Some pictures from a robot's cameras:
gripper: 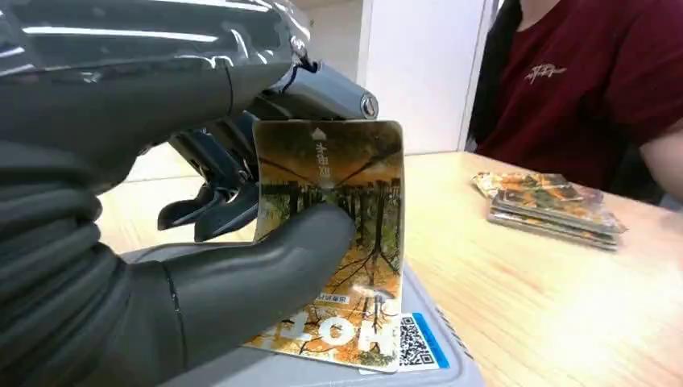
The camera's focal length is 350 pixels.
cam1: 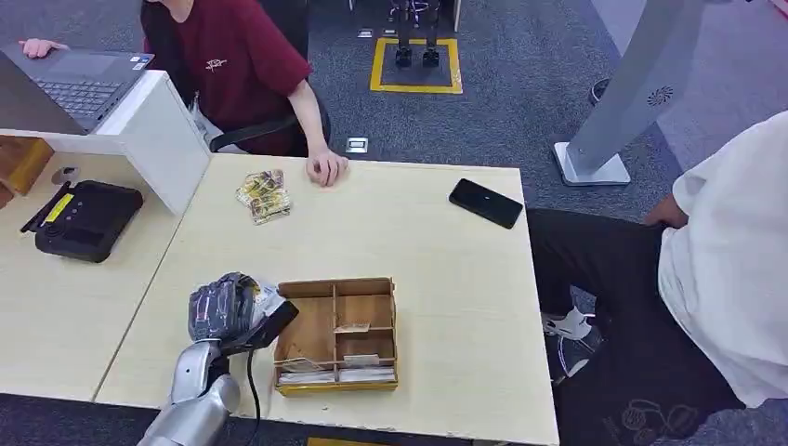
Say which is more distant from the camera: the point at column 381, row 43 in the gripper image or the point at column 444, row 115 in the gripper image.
The point at column 444, row 115 in the gripper image

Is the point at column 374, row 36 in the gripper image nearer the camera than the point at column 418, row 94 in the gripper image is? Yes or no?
Yes

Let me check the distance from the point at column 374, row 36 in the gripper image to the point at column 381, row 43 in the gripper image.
About 0.4 inches

